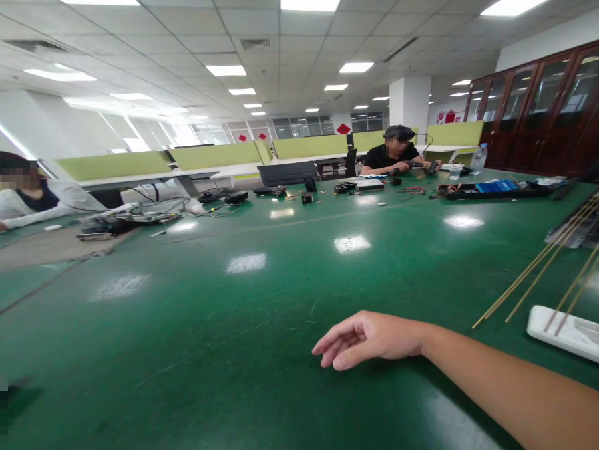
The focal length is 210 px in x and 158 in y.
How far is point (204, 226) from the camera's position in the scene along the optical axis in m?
1.026

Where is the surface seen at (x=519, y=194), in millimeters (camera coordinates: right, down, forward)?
(926, -175, 694)

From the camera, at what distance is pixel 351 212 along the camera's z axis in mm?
858

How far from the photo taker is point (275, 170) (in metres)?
1.764

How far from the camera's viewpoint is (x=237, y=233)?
86.2cm

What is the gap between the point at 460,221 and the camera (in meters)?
0.606

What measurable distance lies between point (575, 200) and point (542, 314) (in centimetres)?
83.7

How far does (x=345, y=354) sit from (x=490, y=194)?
3.269 feet

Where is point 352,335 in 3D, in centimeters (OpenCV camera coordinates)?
(7.7, 21.4, 28.8)

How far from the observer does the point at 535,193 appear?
674 millimetres

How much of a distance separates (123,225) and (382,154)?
65.51 inches

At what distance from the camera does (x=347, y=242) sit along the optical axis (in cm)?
60.9

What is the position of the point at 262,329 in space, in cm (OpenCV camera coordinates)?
(-6.2, 24.2, 38.1)

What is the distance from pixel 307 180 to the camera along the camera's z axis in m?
1.295

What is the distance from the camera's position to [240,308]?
44.6 centimetres

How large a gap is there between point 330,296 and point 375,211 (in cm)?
56.0
